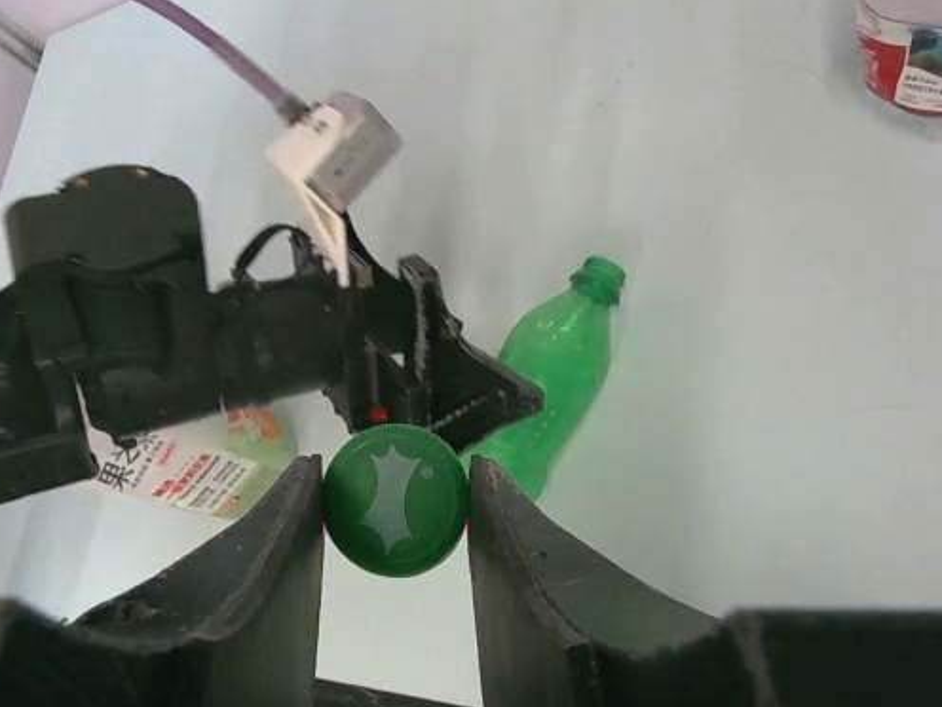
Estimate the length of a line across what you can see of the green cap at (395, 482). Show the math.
Physical span ≈ 2.9 cm
Edges: (395, 424), (395, 576)
Span in the image = 576 - 424 = 152 px
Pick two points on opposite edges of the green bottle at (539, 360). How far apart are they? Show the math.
Physical span ≈ 5.9 cm
Edges: (506, 341), (597, 394)
Span in the image = √((597 - 506)² + (394 - 341)²) = 105 px
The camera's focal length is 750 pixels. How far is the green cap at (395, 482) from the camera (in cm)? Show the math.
Depth = focal length · physical span / span in the image = 750 · 2.9 / 152 = 14.3 cm
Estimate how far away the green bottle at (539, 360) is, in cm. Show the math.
Depth = focal length · physical span / span in the image = 750 · 5.9 / 105 = 42.1 cm
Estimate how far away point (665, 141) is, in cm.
47.5
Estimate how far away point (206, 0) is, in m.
0.792
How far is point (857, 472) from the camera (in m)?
0.370
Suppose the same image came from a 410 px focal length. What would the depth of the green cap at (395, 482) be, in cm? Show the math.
Depth = focal length · physical span / span in the image = 410 · 2.9 / 152 = 7.8 cm
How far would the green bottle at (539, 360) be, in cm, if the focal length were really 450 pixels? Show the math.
Depth = focal length · physical span / span in the image = 450 · 5.9 / 105 = 25.3 cm
